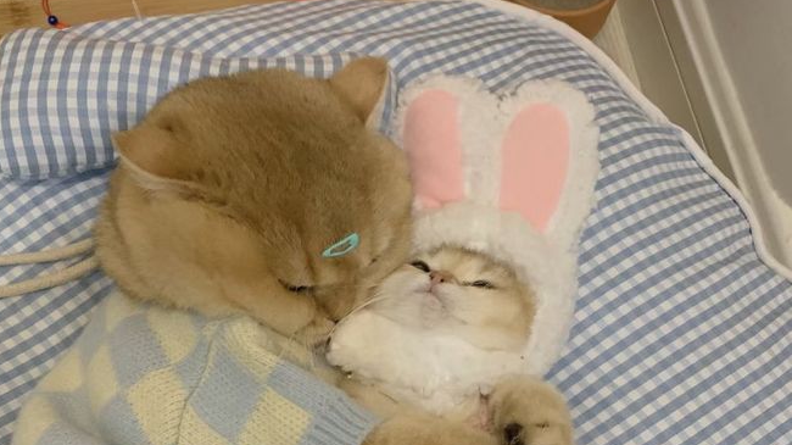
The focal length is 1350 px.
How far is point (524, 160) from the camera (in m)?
0.842
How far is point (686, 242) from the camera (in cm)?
98.1
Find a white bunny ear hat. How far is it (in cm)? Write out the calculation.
Position in the image: (487, 212)
Endpoints: (427, 405), (536, 81)
Span in the image = √((536 - 427)² + (405 - 81)²) = 342 px
True span ≈ 21.5 cm
Depth = focal length × true span / span in the image = 1350 × 21.5 / 342 = 84.9 cm
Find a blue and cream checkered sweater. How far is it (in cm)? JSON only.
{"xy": [167, 441], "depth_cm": 79.1}
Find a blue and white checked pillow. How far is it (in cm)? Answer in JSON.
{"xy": [96, 95], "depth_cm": 95.5}
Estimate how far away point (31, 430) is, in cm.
80.7
